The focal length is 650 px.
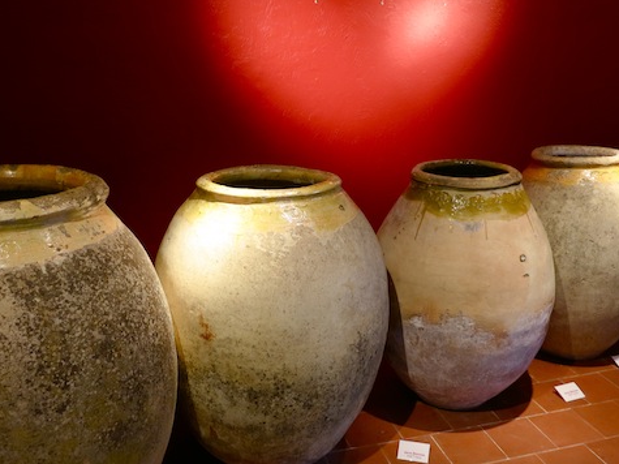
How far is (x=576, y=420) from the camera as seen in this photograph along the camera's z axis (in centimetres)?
307

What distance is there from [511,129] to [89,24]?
2469mm

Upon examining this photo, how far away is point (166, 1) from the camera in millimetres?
2999

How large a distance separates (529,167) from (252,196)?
5.87 ft

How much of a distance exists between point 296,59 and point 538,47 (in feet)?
5.13

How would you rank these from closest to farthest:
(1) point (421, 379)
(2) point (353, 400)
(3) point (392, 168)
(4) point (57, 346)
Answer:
(4) point (57, 346)
(2) point (353, 400)
(1) point (421, 379)
(3) point (392, 168)

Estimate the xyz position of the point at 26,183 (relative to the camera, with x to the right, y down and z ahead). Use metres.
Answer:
(-0.95, -0.16, 2.17)

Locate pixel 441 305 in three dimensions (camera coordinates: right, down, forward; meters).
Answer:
(0.56, 0.31, 2.76)

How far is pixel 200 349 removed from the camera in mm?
2312

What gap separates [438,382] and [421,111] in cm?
152

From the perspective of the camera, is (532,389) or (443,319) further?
(532,389)

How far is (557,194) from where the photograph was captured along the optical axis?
323 centimetres

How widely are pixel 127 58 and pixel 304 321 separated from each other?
1610 mm

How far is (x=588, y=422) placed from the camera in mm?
3053

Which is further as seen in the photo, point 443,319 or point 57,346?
point 443,319

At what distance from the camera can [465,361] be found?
9.32 feet

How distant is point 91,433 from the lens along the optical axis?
1.75m

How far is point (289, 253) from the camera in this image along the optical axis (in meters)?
2.24

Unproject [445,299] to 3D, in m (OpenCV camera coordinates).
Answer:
(0.58, 0.28, 2.75)

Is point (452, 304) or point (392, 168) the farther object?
point (392, 168)

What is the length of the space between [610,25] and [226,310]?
10.6 feet

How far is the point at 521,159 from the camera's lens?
4.01m

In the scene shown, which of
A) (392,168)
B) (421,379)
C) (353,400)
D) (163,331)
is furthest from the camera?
(392,168)
